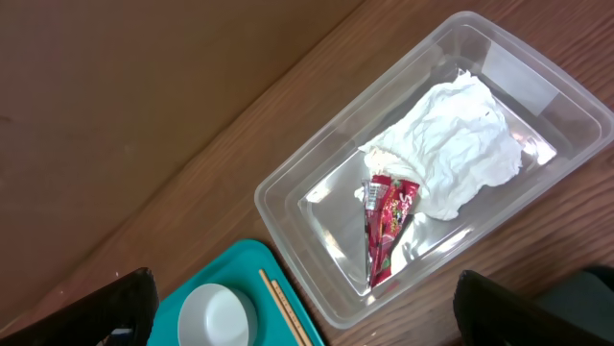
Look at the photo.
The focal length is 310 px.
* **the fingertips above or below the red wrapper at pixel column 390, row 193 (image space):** below
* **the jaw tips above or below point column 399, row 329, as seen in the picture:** above
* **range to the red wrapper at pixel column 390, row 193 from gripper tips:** 28.9 cm
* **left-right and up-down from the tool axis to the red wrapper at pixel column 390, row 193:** right 10.0 cm; down 10.4 cm
